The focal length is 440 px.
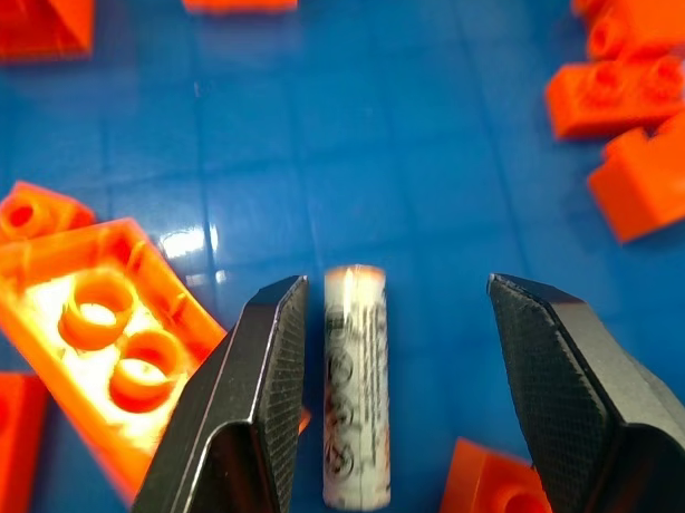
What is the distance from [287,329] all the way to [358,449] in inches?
1.35

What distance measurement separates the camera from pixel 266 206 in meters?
0.12

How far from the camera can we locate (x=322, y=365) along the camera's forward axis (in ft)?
0.36

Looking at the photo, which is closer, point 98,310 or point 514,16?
point 98,310

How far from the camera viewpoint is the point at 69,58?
5.15 inches

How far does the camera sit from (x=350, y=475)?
9.4 cm

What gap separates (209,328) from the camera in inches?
3.81

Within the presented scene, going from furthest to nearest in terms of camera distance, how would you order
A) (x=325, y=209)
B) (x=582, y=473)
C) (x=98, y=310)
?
(x=325, y=209)
(x=98, y=310)
(x=582, y=473)

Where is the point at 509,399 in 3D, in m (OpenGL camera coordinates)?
(0.041, -0.036, -0.110)

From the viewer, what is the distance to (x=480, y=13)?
0.477 ft

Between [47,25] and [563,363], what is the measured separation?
153 mm

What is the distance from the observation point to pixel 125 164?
123 millimetres

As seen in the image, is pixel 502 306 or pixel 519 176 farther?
pixel 519 176

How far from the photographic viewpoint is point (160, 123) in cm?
12.7

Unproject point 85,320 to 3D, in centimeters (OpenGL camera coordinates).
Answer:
(-5.3, -1.3, -8.9)

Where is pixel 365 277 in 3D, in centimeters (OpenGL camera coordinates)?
(0.5, -0.5, -10.5)

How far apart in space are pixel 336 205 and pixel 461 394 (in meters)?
0.06

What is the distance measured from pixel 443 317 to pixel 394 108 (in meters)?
0.06

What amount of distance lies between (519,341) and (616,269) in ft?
0.18

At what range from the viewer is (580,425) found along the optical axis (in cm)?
6.7

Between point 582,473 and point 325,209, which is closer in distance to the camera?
point 582,473

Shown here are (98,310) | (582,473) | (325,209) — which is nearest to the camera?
(582,473)

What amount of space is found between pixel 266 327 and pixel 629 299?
0.10m
